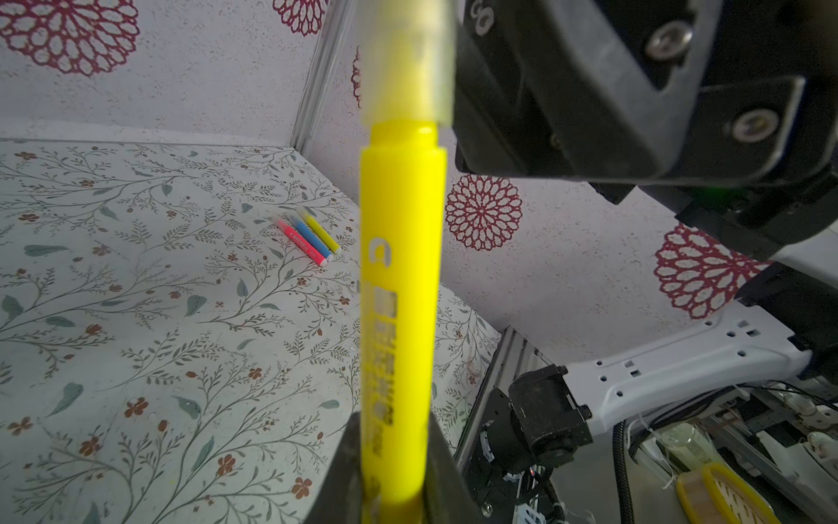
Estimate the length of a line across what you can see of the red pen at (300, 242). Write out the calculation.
Actual span: about 12.7 cm
Edges: (276, 219), (325, 265)
Span in pixels = sqrt((325 - 276)^2 + (265 - 219)^2) = 67 px
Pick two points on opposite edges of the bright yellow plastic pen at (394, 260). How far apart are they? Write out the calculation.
Actual span: about 1.5 cm
Edges: (361, 260), (439, 262)
Span in pixels = sqrt((439 - 361)^2 + (262 - 260)^2) = 78 px
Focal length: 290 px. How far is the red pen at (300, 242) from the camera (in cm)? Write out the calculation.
Depth = focal length * actual span / span in pixels = 290 * 12.7 / 67 = 55.0 cm
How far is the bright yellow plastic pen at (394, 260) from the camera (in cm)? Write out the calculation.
Depth = focal length * actual span / span in pixels = 290 * 1.5 / 78 = 5.6 cm
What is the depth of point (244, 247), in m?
0.472
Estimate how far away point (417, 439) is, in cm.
6.5
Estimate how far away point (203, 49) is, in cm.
55.7
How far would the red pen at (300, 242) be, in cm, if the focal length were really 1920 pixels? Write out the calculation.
Depth = focal length * actual span / span in pixels = 1920 * 12.7 / 67 = 363.9 cm
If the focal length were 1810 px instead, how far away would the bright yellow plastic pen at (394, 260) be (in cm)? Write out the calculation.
Depth = focal length * actual span / span in pixels = 1810 * 1.5 / 78 = 34.8 cm
